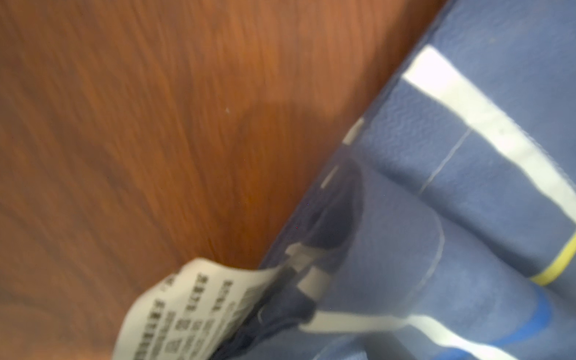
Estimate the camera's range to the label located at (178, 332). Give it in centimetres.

approximately 6.0 centimetres

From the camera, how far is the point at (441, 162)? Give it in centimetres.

approximately 7.7 centimetres

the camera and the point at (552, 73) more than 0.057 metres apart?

yes

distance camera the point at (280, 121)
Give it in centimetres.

approximately 7.2 centimetres

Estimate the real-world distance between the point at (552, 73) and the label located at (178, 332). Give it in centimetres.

approximately 12.5 centimetres

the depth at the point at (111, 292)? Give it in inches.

approximately 3.3 inches

